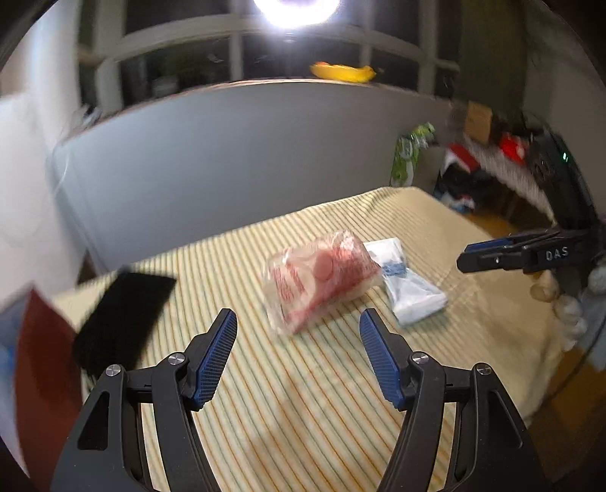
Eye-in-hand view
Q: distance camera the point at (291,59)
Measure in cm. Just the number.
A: 101.6
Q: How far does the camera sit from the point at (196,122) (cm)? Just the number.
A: 46.7
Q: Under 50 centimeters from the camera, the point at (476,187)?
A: No
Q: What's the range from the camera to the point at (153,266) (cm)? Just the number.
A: 27.5
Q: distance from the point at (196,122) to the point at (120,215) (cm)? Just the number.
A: 32.7
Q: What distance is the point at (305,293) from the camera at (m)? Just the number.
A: 0.218
